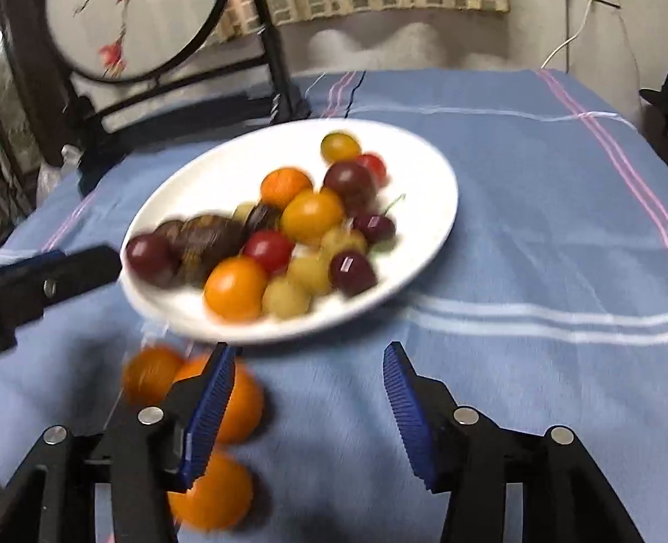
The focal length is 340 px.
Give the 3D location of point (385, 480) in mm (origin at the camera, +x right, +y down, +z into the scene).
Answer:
(24, 91, 129)

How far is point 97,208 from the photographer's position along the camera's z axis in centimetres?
35.1

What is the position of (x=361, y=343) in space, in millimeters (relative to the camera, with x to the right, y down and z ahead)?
(15, 39, 181)

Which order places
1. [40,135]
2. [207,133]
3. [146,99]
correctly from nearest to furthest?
1. [146,99]
2. [207,133]
3. [40,135]

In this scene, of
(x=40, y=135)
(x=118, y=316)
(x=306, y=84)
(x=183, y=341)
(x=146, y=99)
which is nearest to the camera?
(x=183, y=341)

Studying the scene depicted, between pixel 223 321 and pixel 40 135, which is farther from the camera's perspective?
pixel 40 135

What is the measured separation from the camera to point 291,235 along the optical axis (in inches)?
8.65

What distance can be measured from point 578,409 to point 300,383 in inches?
5.78

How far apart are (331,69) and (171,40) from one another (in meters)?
0.74

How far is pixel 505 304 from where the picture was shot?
18.2 centimetres

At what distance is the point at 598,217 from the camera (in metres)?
0.21

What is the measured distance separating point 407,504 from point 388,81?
53.8cm

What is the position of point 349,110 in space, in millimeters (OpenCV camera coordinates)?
(23, -213, 422)

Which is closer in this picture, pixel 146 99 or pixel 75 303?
pixel 75 303

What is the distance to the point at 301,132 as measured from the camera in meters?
0.32

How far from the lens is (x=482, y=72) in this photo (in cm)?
46.8

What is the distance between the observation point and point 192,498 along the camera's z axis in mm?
105

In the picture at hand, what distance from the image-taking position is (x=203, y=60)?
2.938 ft

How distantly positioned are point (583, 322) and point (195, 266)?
0.768 ft

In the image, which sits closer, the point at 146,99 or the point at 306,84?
the point at 146,99

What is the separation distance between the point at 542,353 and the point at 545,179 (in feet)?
0.57

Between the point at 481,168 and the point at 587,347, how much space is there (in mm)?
187

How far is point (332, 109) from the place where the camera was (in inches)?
16.90
